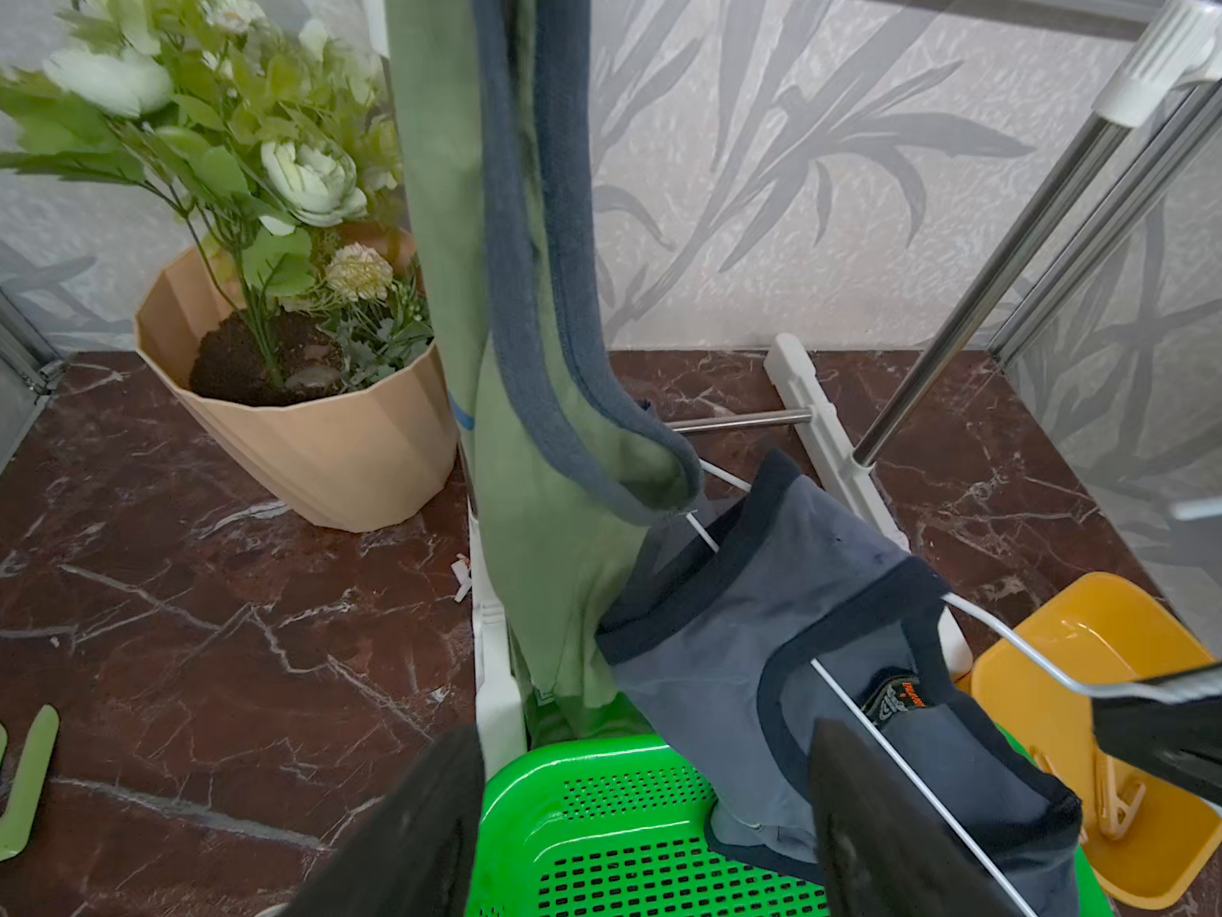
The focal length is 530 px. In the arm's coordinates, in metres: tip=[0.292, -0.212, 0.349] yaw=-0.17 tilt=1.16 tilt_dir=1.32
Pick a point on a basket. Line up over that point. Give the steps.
Basket: pixel (594, 851)
Where the gripper would land: (556, 867)
Gap right in the image ≈ 0.025 m
Gap up in the image ≈ 0.008 m
Image right, in the arm's axes = (cos(yaw), sin(yaw)) = (cos(-0.17), sin(-0.17)) = (0.986, -0.169)
Image up, in the arm's axes = (-sin(yaw), cos(yaw)) = (0.169, 0.986)
Move = gap right * image right + gap up * image up = 0.025 * (0.986, -0.169) + 0.008 * (0.169, 0.986) = (0.026, 0.004) m
New position = tip + move = (0.292, -0.212) + (0.026, 0.004) = (0.318, -0.208) m
Distance to move = sqrt(0.026^2 + 0.004^2) = 0.026 m
Lined up before the move (within 0.02 m)? 0.026 >= 0.02, so no
